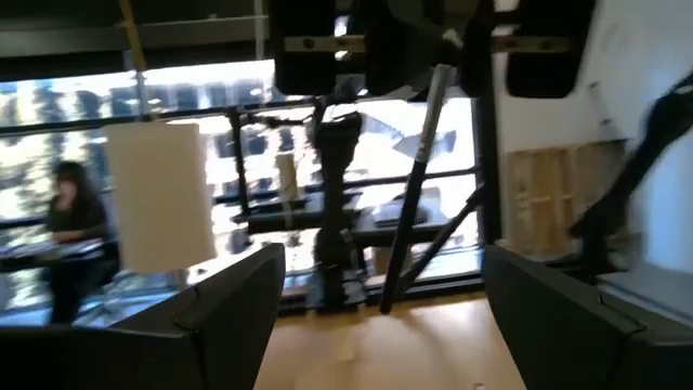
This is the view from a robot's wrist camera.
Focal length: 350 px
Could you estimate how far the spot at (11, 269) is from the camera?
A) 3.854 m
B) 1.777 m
B
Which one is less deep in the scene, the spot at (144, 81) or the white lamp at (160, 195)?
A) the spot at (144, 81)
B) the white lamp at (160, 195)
B
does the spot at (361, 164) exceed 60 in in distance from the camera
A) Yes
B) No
A
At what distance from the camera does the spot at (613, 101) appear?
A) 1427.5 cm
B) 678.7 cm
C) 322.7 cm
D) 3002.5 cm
C
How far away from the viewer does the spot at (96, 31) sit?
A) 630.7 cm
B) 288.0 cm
B
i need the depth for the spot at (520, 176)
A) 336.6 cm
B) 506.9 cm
A
